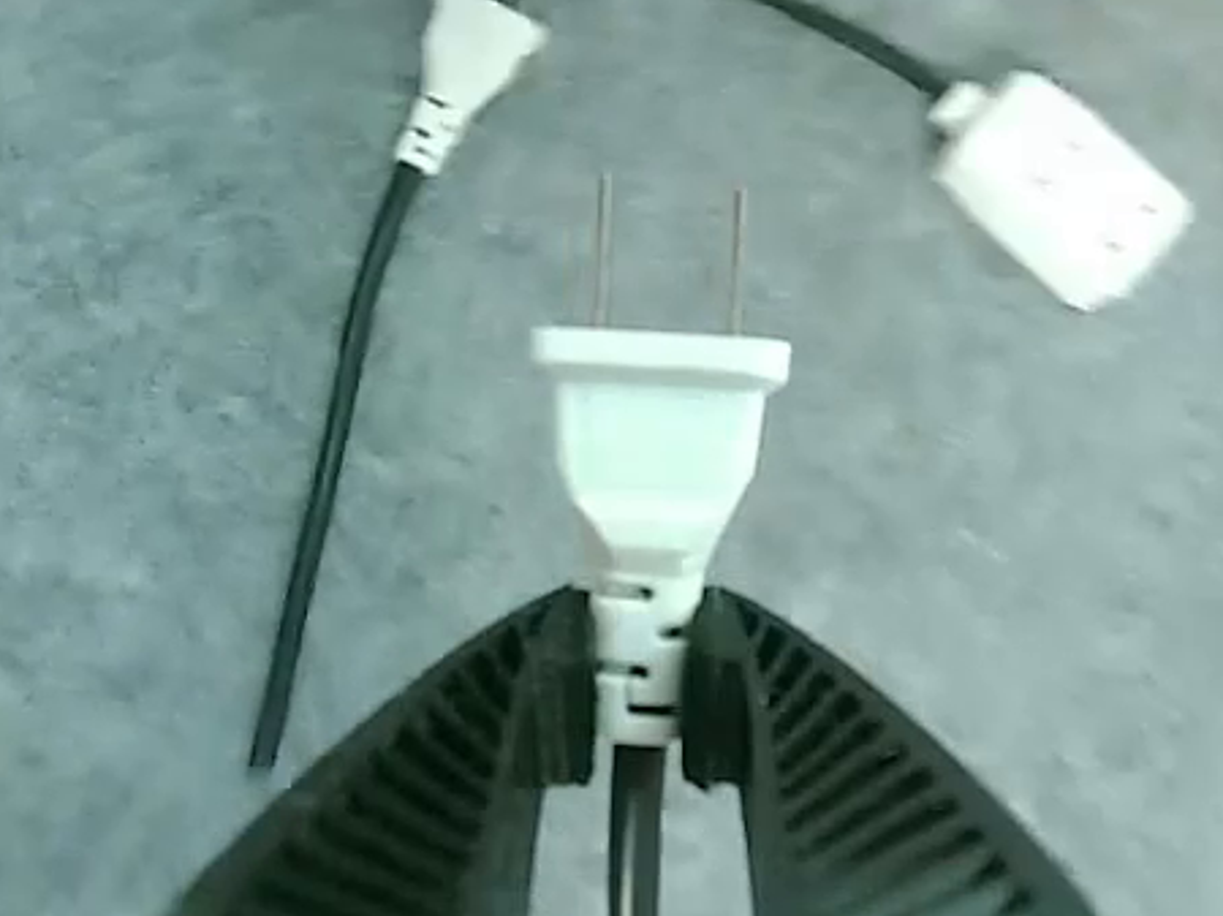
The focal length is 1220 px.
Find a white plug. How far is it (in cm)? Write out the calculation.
Position in the image: (1034, 164)
Edges: (952, 91), (1148, 271)
Size in pixels = √((1148 − 952)² + (271 − 91)²) = 266 px
True size ≈ 6.1 cm
Distance = focal length × true size / size in pixels = 1220 × 6.1 / 266 = 28.0 cm
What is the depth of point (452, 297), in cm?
26.2
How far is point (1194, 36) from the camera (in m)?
0.294
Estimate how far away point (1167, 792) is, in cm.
27.2
